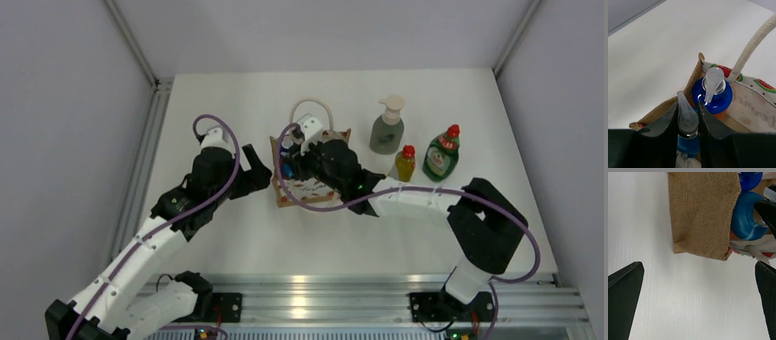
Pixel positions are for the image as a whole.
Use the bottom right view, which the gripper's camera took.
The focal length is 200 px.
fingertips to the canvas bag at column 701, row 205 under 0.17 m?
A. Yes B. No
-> A
